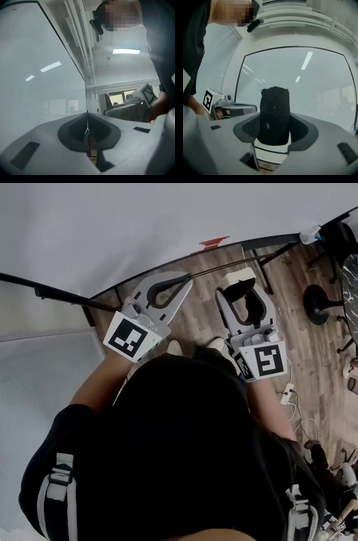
the eraser at 274,114 camera depth	3.4 in
the whiteboard at 301,78 z-depth	12.2 in
depth to point 294,94	12.0 in
depth at point 303,59	13.0 in
measured depth of point 245,48	37.2 in
measured depth of point 312,102	10.2 in
point 297,69 range from camera	13.0 in
